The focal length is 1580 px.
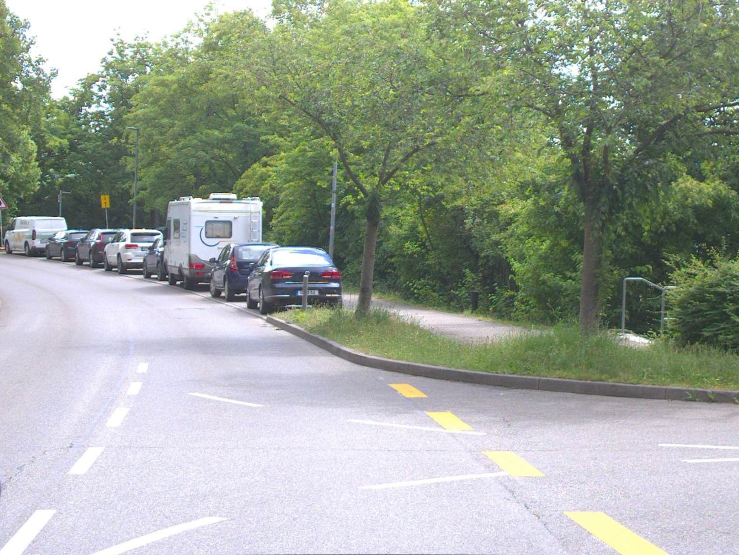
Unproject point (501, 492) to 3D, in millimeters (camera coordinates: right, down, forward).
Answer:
(875, 1409, 10471)

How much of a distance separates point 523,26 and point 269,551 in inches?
452

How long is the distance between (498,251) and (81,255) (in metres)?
41.6

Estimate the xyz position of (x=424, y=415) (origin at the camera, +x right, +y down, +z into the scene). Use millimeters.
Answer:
(542, 1341, 15496)

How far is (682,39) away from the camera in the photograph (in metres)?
18.1

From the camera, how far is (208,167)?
75.3 meters

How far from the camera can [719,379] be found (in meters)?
17.5

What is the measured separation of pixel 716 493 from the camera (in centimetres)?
1050

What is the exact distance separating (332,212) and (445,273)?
43.6 ft

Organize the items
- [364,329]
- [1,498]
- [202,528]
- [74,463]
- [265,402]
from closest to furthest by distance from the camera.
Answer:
[1,498] → [202,528] → [74,463] → [265,402] → [364,329]

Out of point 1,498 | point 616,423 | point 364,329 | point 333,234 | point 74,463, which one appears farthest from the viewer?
point 333,234

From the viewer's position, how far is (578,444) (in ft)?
43.3

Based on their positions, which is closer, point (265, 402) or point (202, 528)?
point (202, 528)

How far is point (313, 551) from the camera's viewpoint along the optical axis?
8.26m

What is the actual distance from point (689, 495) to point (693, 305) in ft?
42.1

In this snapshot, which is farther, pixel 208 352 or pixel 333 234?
pixel 333 234

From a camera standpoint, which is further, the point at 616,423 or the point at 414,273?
the point at 414,273

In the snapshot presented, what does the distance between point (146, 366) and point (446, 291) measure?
2191cm

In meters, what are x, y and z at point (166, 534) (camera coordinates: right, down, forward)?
(-1.12, 1.42, 8.79)

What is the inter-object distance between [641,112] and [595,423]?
377 cm

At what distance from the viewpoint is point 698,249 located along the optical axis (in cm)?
2791

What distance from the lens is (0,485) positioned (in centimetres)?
599

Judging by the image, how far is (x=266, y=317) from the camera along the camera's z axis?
110 ft
